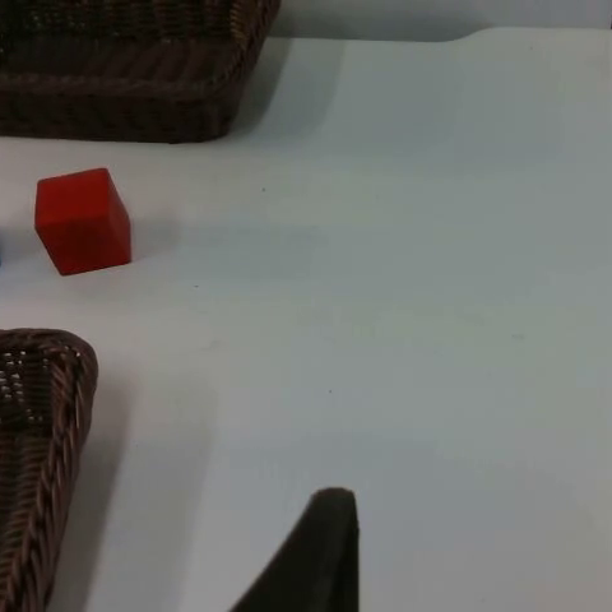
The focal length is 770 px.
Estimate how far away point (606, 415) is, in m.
0.453
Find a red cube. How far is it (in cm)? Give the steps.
Location: (82, 219)
Opposite edges: (72, 173), (91, 269)
Size in pixels = sqrt((91 - 72)**2 + (269 - 173)**2) = 98 px
True size ~ 6.7 cm
Distance = focal length * true size / size in pixels = 770 * 6.7 / 98 = 52.6 cm
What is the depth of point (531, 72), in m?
0.682
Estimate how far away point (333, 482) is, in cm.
43.4
